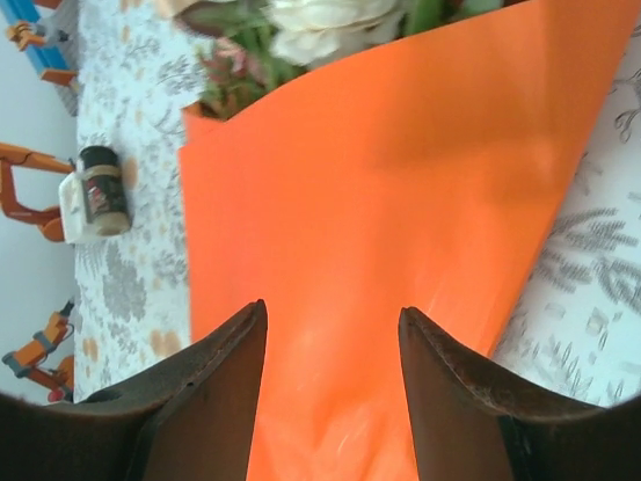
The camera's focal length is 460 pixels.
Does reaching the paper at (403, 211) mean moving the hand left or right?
right
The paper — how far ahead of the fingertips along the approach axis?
Roughly 69 millimeters.
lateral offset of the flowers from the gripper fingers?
For the flowers: 9 millimeters left.
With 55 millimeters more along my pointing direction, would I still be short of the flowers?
Yes
